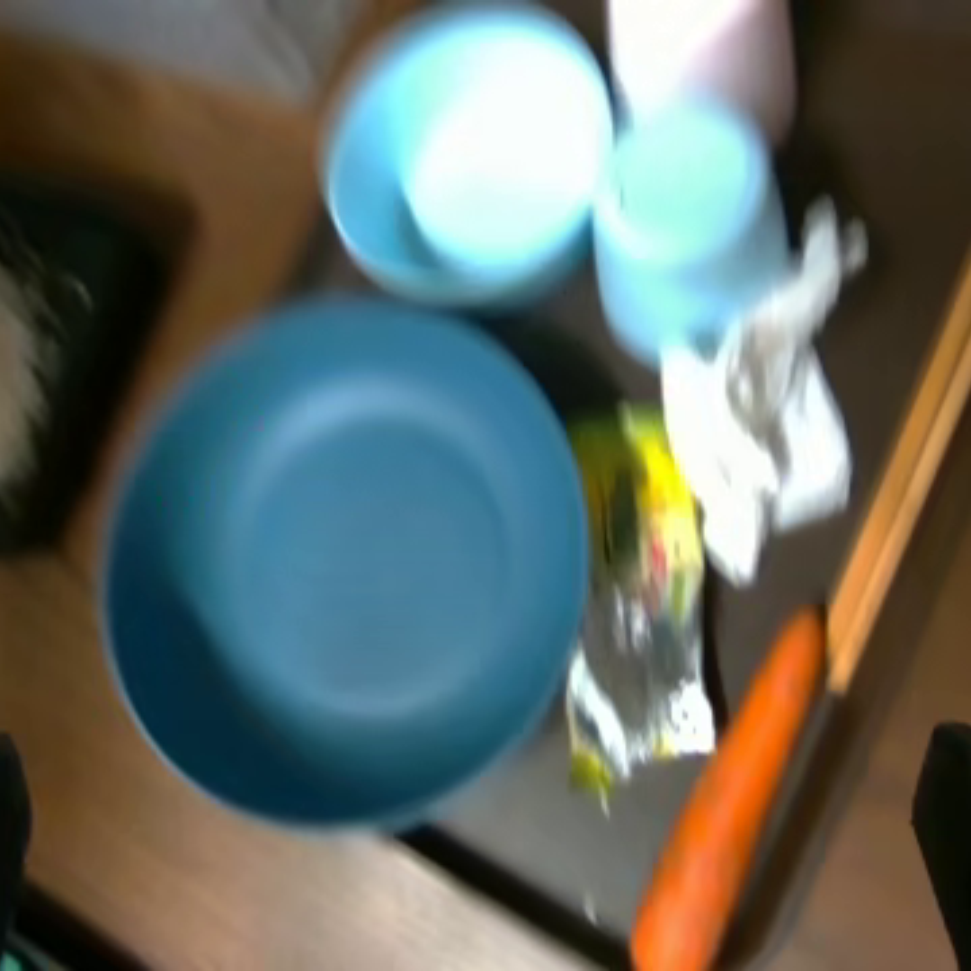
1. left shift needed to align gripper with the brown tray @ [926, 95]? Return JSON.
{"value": false}
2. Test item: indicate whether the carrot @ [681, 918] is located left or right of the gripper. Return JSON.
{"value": "right"}
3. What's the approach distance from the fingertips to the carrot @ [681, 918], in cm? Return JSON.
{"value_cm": 12.9}
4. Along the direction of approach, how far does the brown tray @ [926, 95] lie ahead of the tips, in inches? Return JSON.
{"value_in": 11.8}
